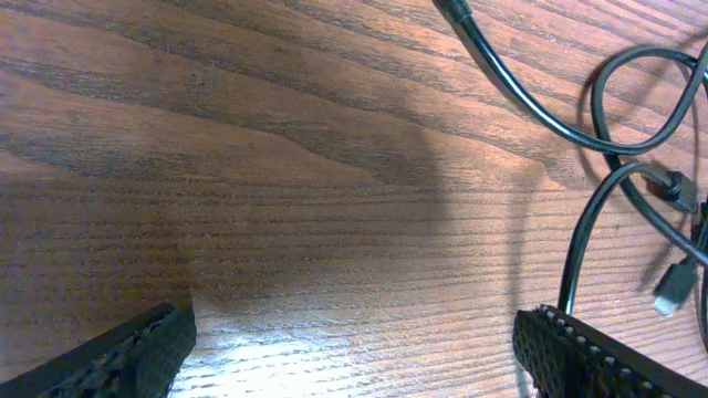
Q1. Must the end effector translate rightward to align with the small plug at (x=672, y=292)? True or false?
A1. True

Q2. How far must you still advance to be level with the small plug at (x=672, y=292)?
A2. 0.070 m

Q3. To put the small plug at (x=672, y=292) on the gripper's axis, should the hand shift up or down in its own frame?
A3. Down

